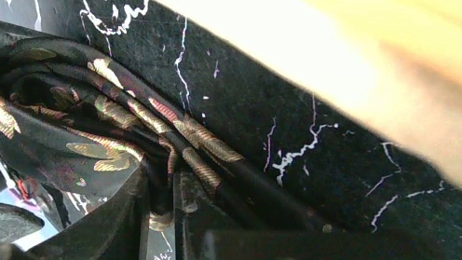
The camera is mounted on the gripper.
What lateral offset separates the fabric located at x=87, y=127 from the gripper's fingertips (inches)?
left: 1.1
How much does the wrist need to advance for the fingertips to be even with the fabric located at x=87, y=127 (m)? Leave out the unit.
0.016
